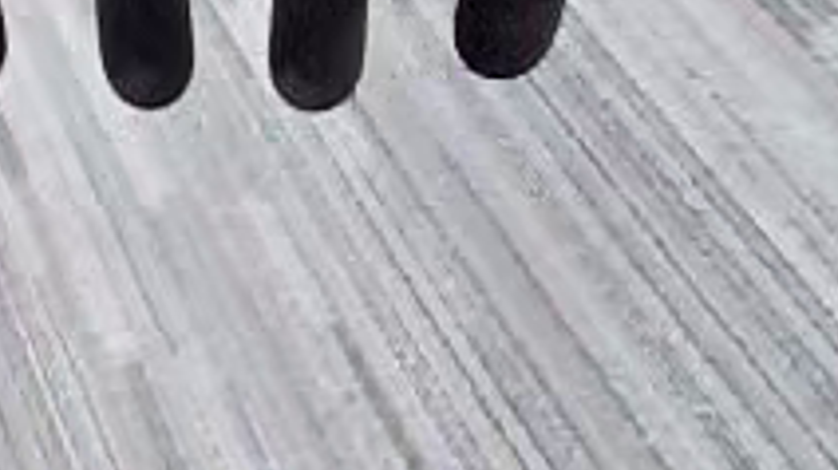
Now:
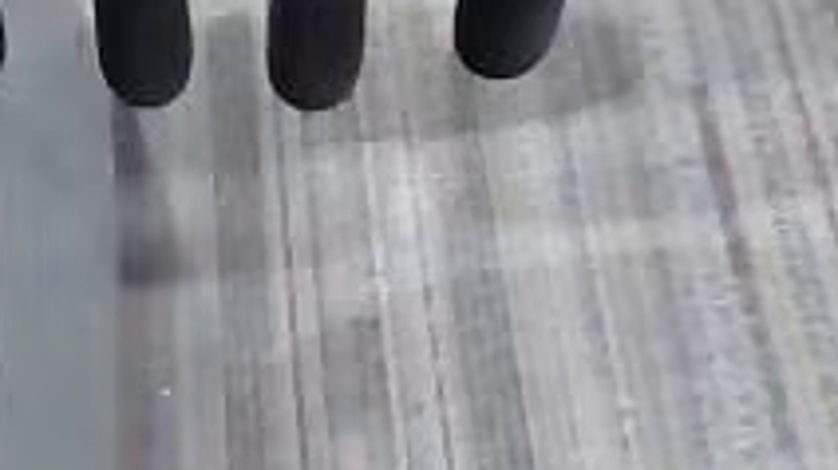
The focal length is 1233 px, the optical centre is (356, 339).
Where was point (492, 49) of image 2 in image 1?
on the gripper
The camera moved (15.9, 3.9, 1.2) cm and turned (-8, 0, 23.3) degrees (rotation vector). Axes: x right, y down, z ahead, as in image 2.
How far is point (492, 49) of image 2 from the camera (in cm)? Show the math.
Match in image 1: it moves with the camera, so can't triangulate
Depth by eye ≈ 22.7 cm
